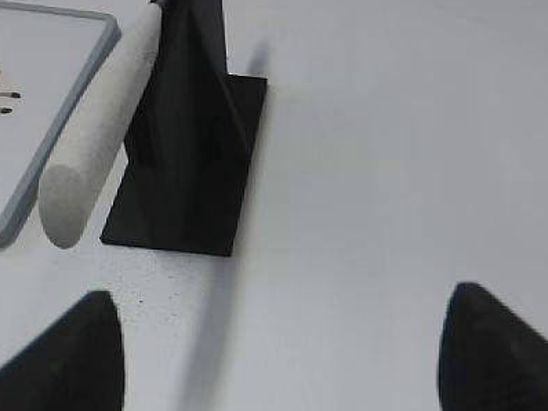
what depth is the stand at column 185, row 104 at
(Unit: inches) 14.8 inches
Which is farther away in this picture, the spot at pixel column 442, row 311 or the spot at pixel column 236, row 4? the spot at pixel column 236, row 4
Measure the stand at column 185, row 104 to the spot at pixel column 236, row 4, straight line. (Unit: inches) 8.6 inches
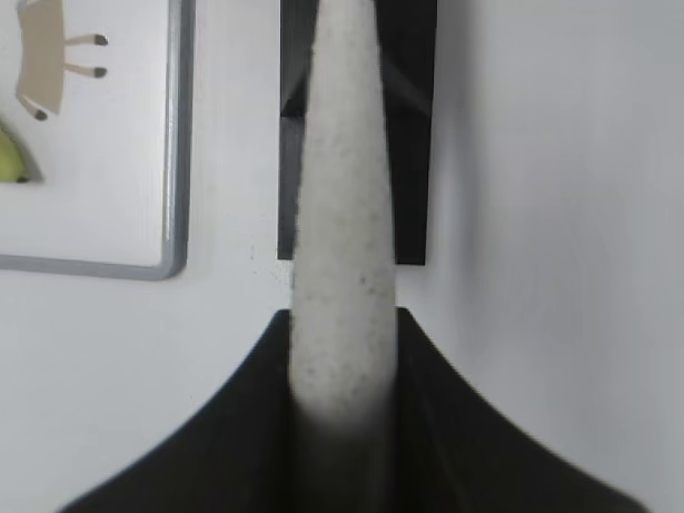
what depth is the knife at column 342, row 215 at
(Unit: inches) 3.5 inches
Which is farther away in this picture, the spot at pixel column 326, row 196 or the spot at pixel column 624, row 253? the spot at pixel column 624, row 253
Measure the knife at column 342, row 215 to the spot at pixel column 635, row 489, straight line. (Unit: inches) 12.2 inches
